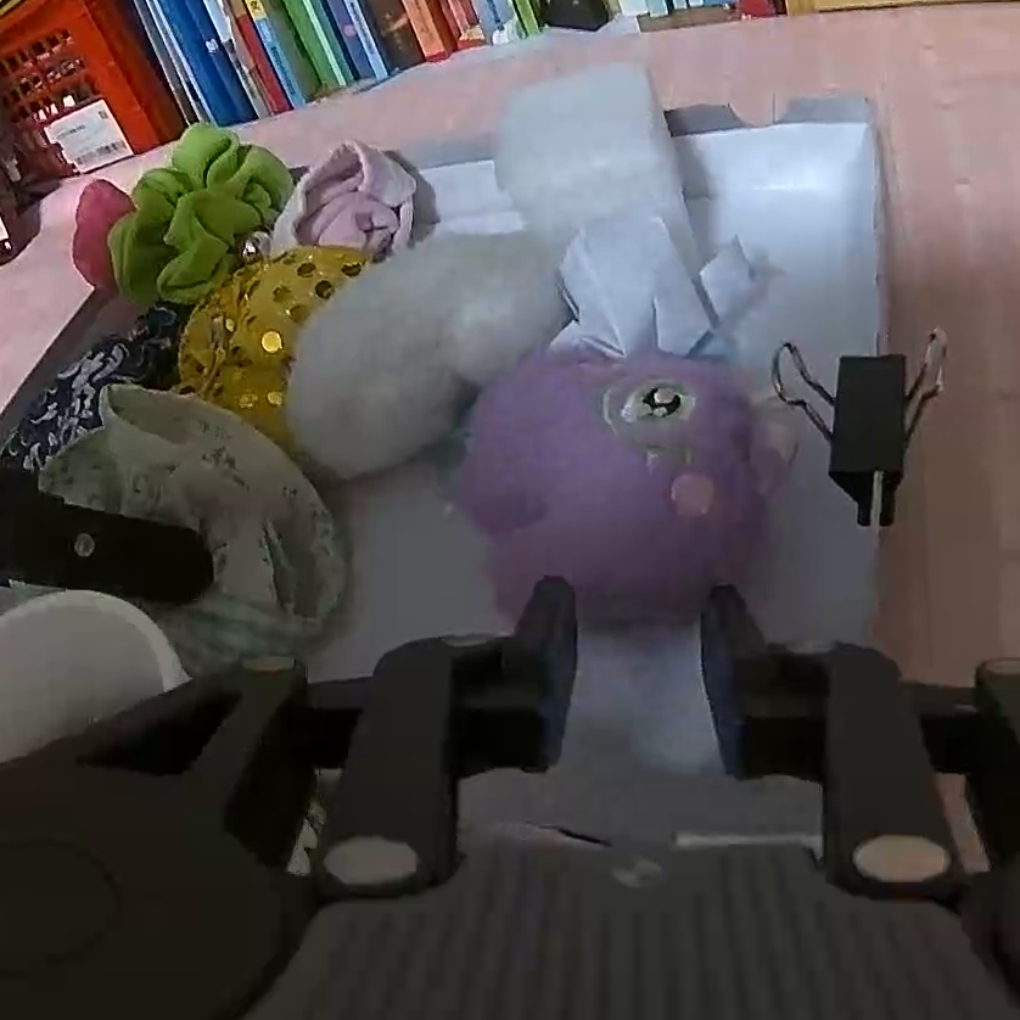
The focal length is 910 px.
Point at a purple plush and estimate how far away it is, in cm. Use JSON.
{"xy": [626, 477], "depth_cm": 18.3}
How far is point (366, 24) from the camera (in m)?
0.470
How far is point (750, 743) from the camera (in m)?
0.089
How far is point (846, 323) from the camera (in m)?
0.240
